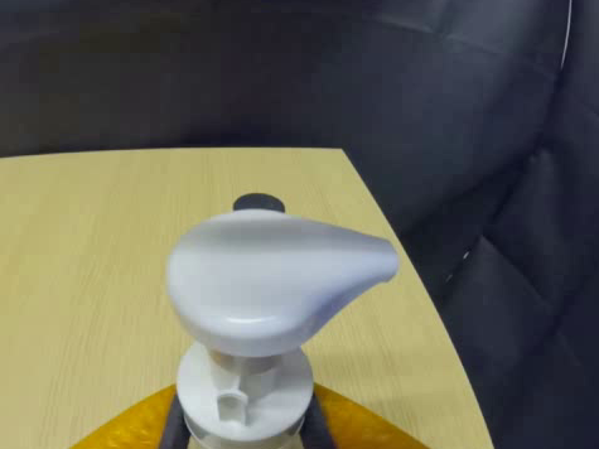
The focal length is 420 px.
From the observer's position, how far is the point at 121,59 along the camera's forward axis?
18.18 inches

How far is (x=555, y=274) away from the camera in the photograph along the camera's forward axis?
2.043ft

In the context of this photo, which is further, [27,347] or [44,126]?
[44,126]

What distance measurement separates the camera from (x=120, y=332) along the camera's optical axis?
10.93 inches

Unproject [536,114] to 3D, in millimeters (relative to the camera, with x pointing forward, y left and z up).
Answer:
(613, -418, 216)

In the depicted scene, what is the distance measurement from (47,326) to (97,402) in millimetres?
88

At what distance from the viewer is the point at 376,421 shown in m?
0.11

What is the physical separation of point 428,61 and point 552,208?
35.1 centimetres

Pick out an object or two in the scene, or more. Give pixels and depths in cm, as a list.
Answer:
- pump bottle [254,318]: 7.7 cm

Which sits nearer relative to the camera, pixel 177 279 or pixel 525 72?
pixel 177 279

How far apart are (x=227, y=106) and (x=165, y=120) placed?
8.8 cm

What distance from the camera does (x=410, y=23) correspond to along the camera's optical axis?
1.610ft

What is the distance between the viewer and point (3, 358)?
0.23 metres

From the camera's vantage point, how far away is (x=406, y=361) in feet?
0.98

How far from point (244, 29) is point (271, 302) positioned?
1.599 ft

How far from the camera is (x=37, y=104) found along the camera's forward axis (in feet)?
1.56

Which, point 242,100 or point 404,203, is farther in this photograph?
point 404,203

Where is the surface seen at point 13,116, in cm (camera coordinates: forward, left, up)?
(47.9, 40.6, 18.7)
